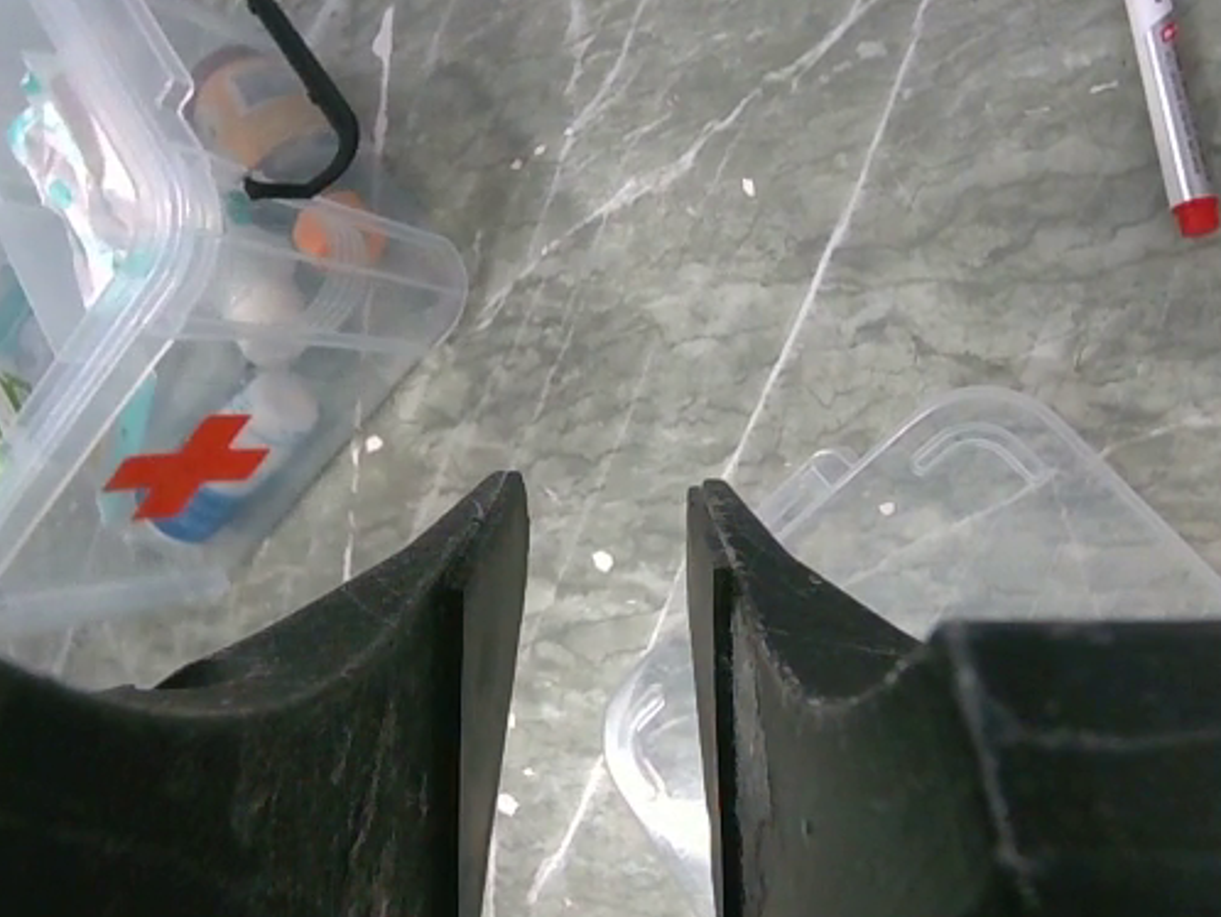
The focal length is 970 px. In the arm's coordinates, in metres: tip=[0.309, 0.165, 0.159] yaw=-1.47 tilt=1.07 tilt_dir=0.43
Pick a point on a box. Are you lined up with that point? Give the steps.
Box: at (111, 359)
Spot straight below the gripper: (895, 479)
Error right in the image ~ -0.179 m
Error up in the image ~ 0.033 m
Image right, in the arm's axes = (cos(yaw), sin(yaw)) = (cos(-1.47), sin(-1.47)) = (0.101, -0.995)
Image up, in the arm's axes = (-sin(yaw), cos(yaw)) = (0.995, 0.101)
Move = error right * image right + error up * image up = -0.179 * (0.101, -0.995) + 0.033 * (0.995, 0.101) = (0.015, 0.181) m
Goal = tip + move = (0.309, 0.165) + (0.015, 0.181) = (0.324, 0.346) m
Distance to move = sqrt(0.015**2 + 0.181**2) = 0.182 m
Lined up (within 0.02 m)? 0.182 >= 0.02, so no
